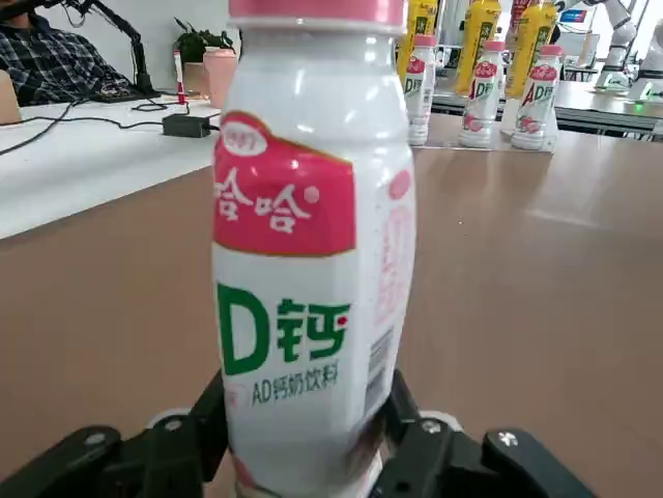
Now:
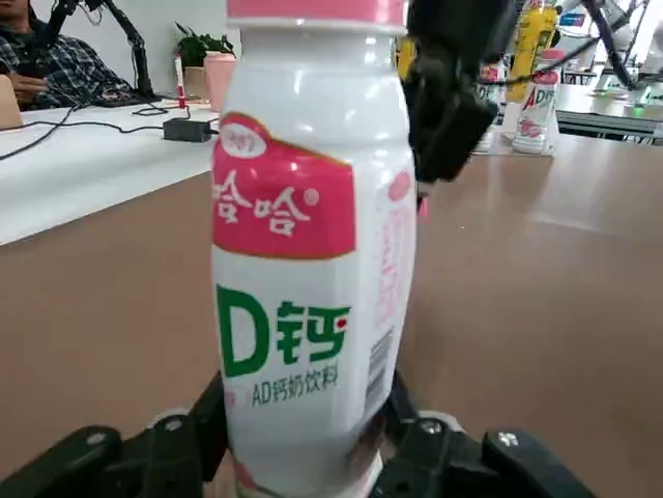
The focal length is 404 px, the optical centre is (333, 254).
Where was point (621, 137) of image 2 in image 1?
[620, 134]
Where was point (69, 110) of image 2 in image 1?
[68, 105]
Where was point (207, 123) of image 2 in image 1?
[207, 119]
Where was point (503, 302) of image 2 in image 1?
[500, 297]
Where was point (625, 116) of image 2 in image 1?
[625, 113]
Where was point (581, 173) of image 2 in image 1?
[580, 170]
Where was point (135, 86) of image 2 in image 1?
[134, 82]
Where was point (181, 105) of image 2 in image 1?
[181, 101]
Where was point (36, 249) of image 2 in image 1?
[35, 244]
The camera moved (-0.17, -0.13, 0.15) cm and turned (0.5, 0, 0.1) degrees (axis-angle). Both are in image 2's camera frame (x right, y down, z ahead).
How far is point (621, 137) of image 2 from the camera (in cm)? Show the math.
Same point in image 1: (620, 134)
Lens distortion: small
Without the rotation = (620, 134) rotated by (-0.5, 0, -0.1) degrees = (619, 137)
Shift in x = 619 - 621 = -2 px, too small to triangulate
Depth by eye ≈ 158.4 cm
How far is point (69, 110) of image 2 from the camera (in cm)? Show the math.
Same point in image 1: (68, 105)
Lens distortion: small
Without the rotation = (68, 105) rotated by (-0.5, 0, -0.1) degrees = (69, 109)
Shift in y = 109 - 110 = -1 px, too small to triangulate
Depth by eye ≈ 100.8 cm
